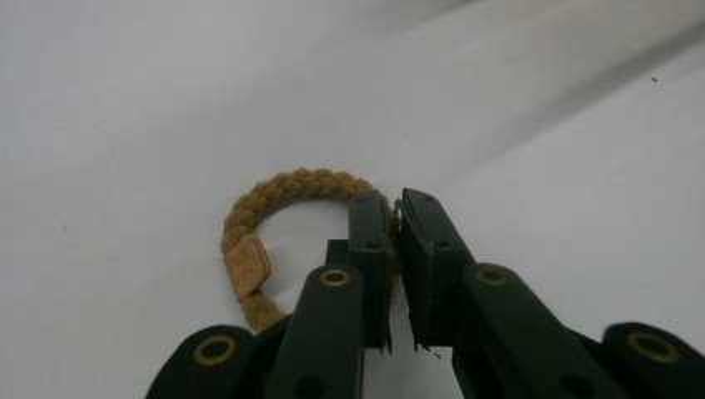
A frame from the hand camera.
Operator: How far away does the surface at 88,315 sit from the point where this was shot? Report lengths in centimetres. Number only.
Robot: 10.7
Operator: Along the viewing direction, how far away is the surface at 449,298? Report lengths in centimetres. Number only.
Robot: 7.3
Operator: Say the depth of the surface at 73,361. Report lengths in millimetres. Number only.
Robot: 102
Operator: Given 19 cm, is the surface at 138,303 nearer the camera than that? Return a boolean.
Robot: True
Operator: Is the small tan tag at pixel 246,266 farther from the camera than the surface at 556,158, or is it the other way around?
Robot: surface at 556,158
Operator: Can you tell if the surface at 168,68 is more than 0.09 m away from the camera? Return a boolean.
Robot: True
